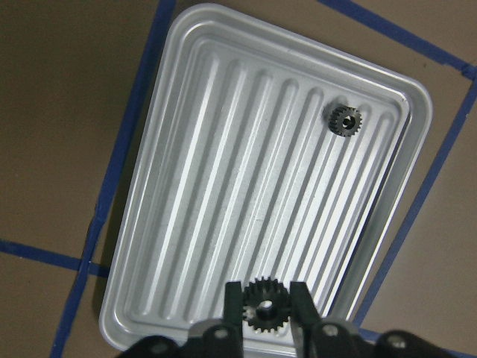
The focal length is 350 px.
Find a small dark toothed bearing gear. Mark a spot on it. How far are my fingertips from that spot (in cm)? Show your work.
Where the fingertips would meet: pixel (265, 303), depth ≈ 16.0 cm
Small dark toothed bearing gear: pixel (345, 118), depth ≈ 25.2 cm
Ahead = object depth − fingertip depth = 25.2 − 16.0 = 9.2 cm
Right of the fingertips ≈ 6.5 cm
Down from the fingertips ≈ -10.1 cm
Distance = √(ahead² + right² + down²) = √(9.2² + 6.5² + (-10.1)²) = 15.1 cm
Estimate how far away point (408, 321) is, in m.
0.325
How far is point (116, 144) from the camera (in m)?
0.239
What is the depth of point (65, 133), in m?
0.232
